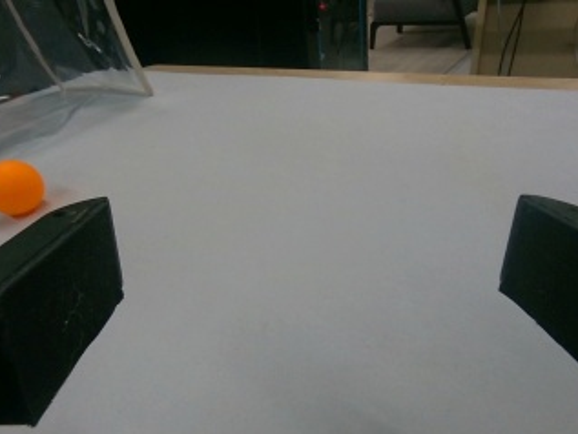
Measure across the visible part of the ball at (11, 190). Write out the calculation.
Physical span: about 4.3 cm
Opposite edges: (9, 159), (14, 217)
Span in the image = sqrt((14 - 9)^2 + (217 - 159)^2) = 58 px
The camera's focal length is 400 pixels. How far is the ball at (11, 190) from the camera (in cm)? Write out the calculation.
Distance from the camera = focal length * physical span / span in the image = 400 * 4.3 / 58 = 29.7 cm
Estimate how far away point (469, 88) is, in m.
0.386
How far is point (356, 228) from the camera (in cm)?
22.7
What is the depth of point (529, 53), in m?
1.320
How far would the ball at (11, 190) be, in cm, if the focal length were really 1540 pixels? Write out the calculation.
Distance from the camera = focal length * physical span / span in the image = 1540 * 4.3 / 58 = 114.2 cm
